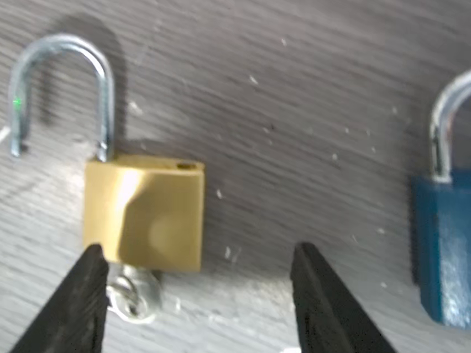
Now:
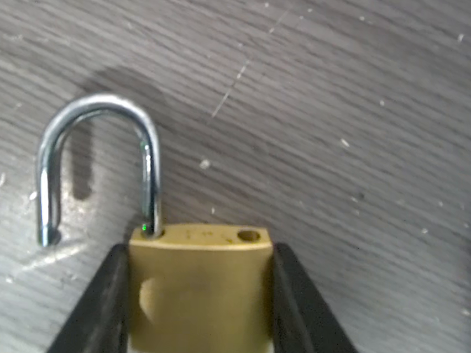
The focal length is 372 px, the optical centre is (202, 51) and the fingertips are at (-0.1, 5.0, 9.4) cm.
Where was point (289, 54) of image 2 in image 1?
[198, 5]
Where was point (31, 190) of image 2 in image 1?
out of view
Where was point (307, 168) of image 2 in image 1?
[221, 105]
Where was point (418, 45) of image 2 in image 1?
out of view
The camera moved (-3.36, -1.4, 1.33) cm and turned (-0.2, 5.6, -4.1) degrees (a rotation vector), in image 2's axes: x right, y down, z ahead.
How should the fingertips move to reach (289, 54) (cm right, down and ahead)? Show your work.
Match in image 1: (198, 5)
Lens distortion: small
With the camera's turn undone = (198, 5) rotated by (0.2, -5.6, 4.1) degrees = (165, 2)
Disparity in x = 165 - 289 = -124 px
Pixels from centre = 165 - 202 = -37 px
Depth = (focal length × move right - pixels from centre × move ahead) / disparity = (372 × (-3.36) - (-37) × 1.33) / (-124) = (-1249.92 - (-49.21)) / (-124) = -1200.71 / (-124) = 9.7 cm
Right of the camera = (x - centre x) × depth / focal length = (289 - 202) × 9.7 / 372 = 2.3 cm
Down from the camera = (y - centre y) × depth / focal length = (54 - 51) × 9.7 / 372 = 0.1 cm
Offset = (right, down, depth) - fingertips = (2.3, 0.1, 9.7) - (-0.1, 5.0, 9.4) = (2.4, -4.9, 0.3) cm
Between the fingers? no
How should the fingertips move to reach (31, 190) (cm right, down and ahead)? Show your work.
Match in image 1: out of view, so can't triangulate
Depth by eye ≈ 9.6 cm
Right of the camera ≈ -4.4 cm
Down from the camera ≈ 3.4 cm
Offset = (right, down, depth) - fingertips = (-4.4, 3.4, 9.6) - (-0.1, 5.0, 9.4) = (-4.3, -1.6, 0.2) cm
Between the fingers? maybe
